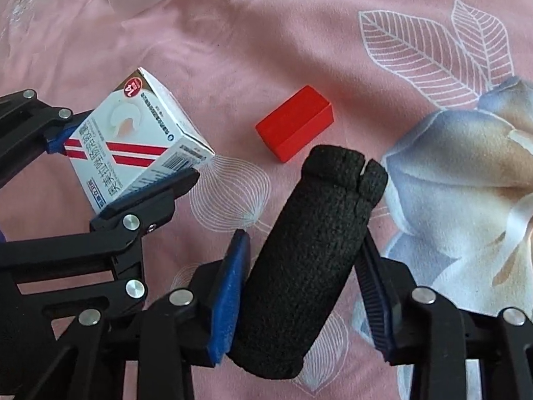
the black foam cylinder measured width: 29mm
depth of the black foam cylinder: 92mm
